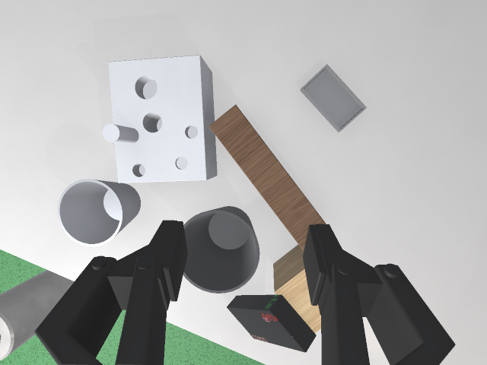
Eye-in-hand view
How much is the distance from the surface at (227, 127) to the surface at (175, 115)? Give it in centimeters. 6.1
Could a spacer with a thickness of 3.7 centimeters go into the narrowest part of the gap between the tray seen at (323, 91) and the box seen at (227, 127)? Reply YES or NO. YES
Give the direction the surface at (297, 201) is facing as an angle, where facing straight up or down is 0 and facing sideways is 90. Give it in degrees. 0
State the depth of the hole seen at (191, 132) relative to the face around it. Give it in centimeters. 1.1
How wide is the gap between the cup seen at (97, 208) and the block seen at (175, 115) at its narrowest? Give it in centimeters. 0.9
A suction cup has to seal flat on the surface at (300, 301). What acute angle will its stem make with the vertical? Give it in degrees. 0
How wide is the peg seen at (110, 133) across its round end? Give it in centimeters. 1.8
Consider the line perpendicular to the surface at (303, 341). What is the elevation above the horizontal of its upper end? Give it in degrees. 51
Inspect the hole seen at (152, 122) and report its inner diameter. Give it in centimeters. 2.3
